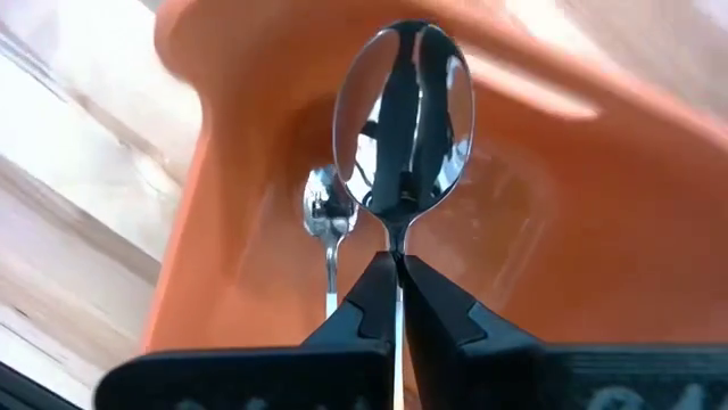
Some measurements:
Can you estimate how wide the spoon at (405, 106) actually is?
around 0.039 metres
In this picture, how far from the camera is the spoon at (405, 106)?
around 0.094 metres
